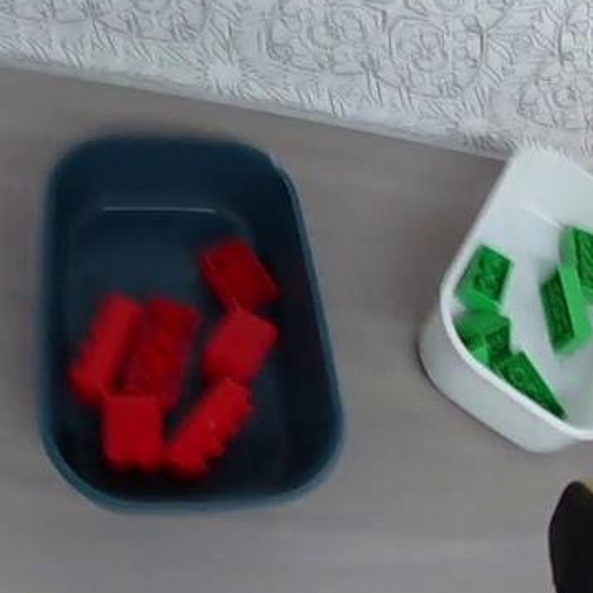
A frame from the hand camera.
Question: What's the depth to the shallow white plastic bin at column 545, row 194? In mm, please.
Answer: 564 mm

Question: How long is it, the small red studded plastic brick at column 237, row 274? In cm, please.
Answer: 5.3 cm

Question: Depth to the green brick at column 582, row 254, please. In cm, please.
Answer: 55.2 cm

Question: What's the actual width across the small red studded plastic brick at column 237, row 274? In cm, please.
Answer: 3.7 cm

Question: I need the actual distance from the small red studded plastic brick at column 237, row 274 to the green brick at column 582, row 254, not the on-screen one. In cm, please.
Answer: 31.3 cm

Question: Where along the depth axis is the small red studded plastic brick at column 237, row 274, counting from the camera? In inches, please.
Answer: 18.3 in

